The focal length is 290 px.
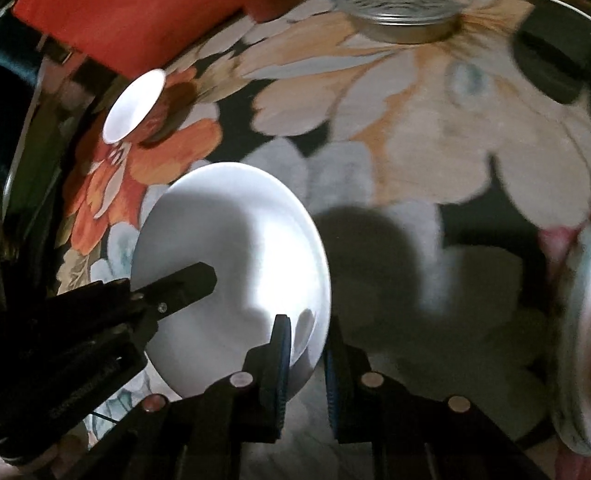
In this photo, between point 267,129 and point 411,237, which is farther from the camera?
point 267,129

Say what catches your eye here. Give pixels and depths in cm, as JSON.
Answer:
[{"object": "plain white plate", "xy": [233, 240], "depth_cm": 15.3}]

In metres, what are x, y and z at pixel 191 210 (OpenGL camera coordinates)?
(-0.053, 0.016, -0.138)

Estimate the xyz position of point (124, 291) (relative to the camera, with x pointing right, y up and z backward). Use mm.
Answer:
(-96, -28, -137)

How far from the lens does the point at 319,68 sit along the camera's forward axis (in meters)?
0.264

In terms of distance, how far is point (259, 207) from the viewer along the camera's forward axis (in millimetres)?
137

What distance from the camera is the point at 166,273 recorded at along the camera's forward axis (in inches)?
5.70

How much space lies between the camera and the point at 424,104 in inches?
8.49

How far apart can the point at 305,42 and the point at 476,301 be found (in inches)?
12.84

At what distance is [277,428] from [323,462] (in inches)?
6.67

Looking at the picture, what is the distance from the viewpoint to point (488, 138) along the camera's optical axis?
189 millimetres

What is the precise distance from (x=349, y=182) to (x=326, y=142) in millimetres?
46

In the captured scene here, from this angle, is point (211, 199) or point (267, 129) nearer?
point (211, 199)

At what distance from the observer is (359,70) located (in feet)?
0.810

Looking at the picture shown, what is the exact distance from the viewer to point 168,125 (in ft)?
1.068

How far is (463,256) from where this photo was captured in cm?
18.0

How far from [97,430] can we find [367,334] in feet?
1.310

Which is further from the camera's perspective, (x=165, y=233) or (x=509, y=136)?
(x=509, y=136)
